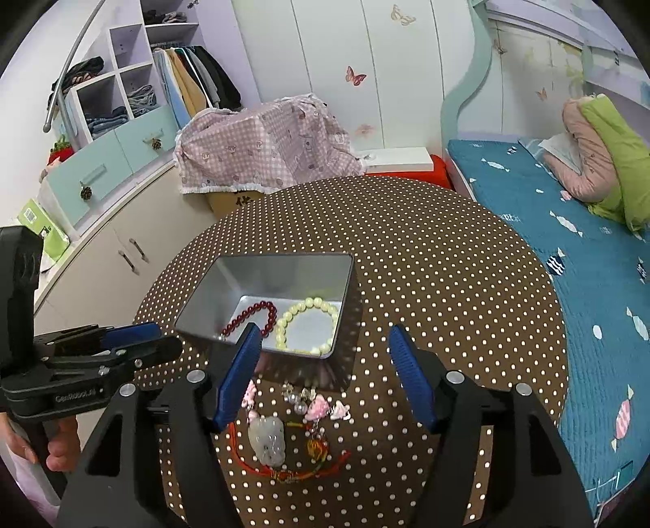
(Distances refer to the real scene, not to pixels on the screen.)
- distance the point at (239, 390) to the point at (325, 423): 12cm
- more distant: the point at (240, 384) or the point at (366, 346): the point at (366, 346)
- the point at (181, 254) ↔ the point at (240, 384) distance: 40cm
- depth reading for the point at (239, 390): 8cm
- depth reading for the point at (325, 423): 17cm
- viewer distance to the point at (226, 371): 8cm
